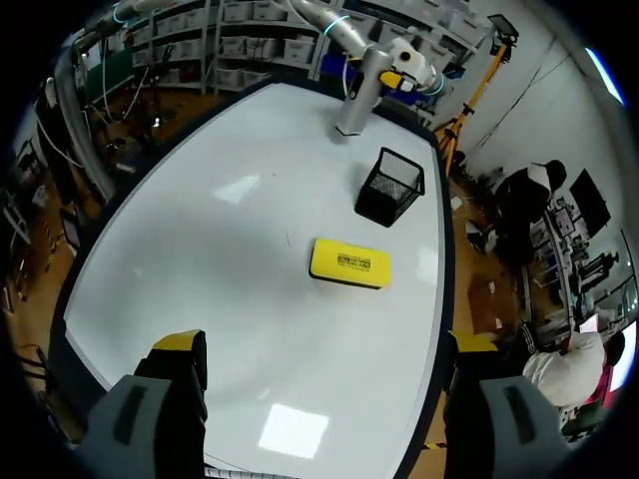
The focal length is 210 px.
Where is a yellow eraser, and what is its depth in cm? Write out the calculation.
Position in the image: (337, 261)
Endpoints: (312, 257), (389, 272)
Size in the image = √((389 − 312)² + (272 − 257)²) = 78 px
Physical size ≈ 10.8 cm
Distance from the camera = focal length × physical size / size in the image = 210 × 10.8 / 78 = 29.1 cm
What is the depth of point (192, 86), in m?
1.667
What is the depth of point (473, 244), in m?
1.568
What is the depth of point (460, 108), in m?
1.546
